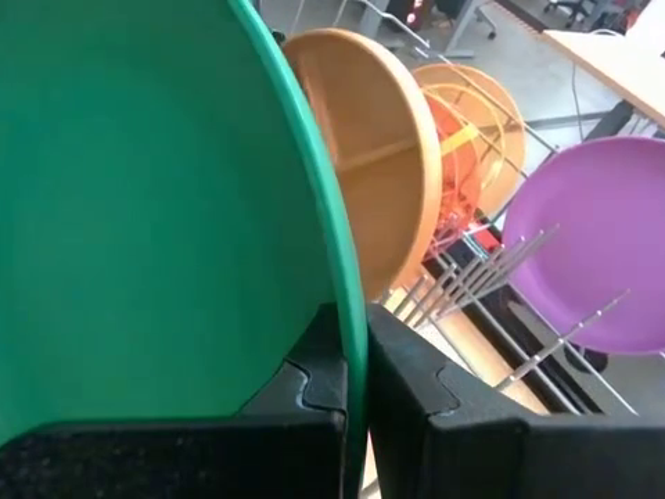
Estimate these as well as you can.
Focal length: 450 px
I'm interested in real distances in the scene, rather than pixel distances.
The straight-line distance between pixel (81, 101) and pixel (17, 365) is 4.3 in.
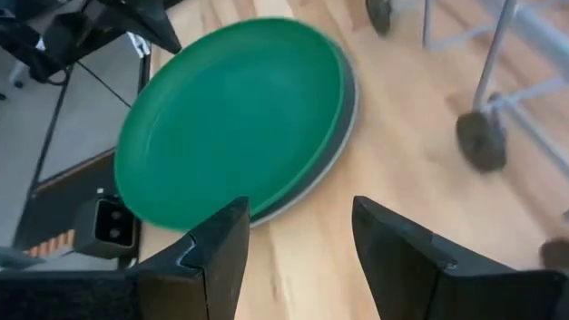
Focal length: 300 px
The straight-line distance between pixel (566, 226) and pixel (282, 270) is 7.5 in.
